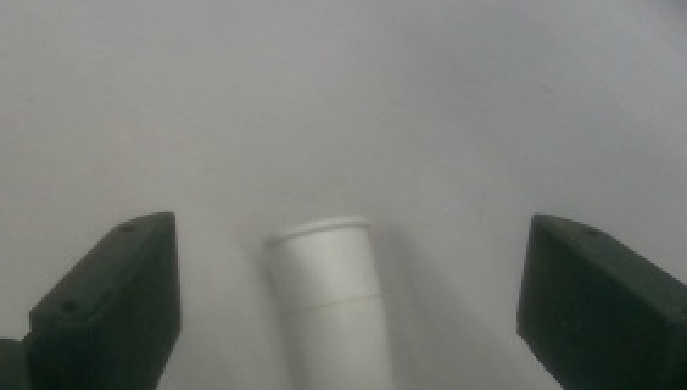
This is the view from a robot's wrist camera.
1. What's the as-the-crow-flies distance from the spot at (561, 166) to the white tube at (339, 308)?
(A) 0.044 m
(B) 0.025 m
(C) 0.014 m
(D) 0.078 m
D
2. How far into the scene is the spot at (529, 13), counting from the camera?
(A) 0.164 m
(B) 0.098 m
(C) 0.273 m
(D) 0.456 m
A
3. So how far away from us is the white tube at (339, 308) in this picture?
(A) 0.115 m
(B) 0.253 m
A
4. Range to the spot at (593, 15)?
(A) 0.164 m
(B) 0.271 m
A
